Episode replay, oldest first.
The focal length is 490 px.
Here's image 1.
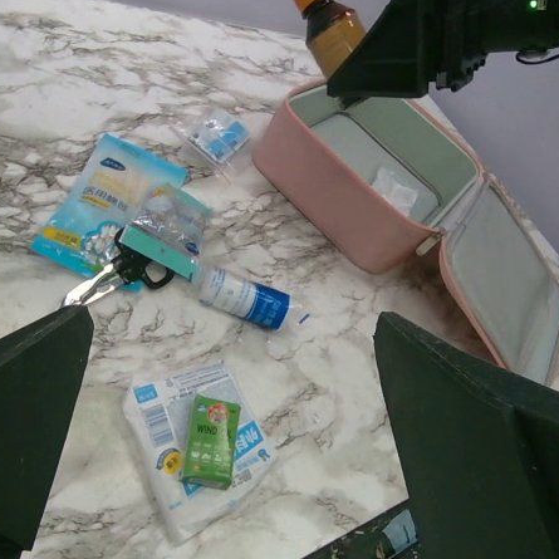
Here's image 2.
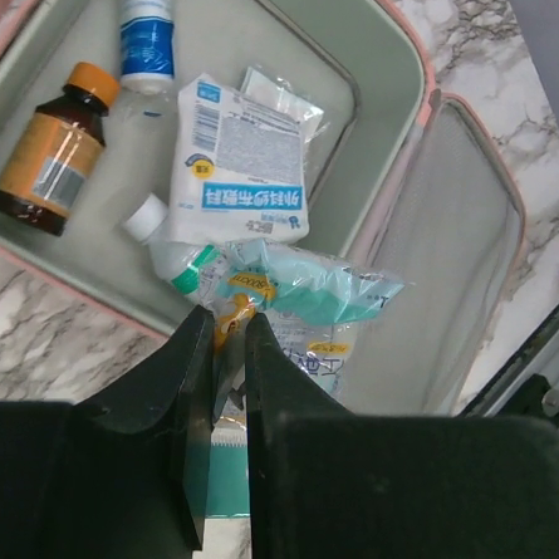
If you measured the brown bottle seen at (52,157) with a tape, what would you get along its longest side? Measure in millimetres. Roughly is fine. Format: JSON {"value_mm": 100}
